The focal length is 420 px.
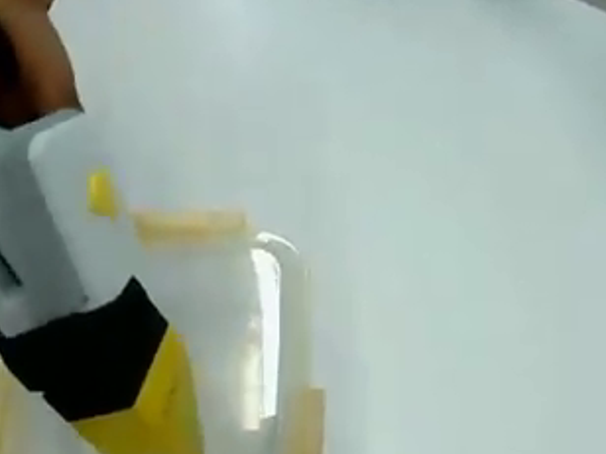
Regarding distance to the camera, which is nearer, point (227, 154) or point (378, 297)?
point (378, 297)

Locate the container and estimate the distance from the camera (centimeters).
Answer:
[225,366], 19.1 centimeters

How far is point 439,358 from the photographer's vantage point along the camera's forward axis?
0.204 metres

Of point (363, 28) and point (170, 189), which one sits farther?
point (363, 28)

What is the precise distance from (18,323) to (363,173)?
222mm

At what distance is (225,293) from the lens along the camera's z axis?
8.26 inches

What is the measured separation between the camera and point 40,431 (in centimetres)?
16.1

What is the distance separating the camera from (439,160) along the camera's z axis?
26.8 cm

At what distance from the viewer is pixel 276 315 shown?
20.7 cm

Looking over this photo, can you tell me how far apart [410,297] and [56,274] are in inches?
7.58

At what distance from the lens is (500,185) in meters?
0.264

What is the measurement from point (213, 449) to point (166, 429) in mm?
116

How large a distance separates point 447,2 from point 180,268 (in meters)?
0.394

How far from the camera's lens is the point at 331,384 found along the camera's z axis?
19.2 cm

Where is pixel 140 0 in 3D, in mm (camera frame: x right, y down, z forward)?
(-145, -237, 355)

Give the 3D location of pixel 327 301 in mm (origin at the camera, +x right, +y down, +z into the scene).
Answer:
(13, 38, 213)

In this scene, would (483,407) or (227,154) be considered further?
(227,154)

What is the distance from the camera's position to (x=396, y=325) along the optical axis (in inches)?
8.27
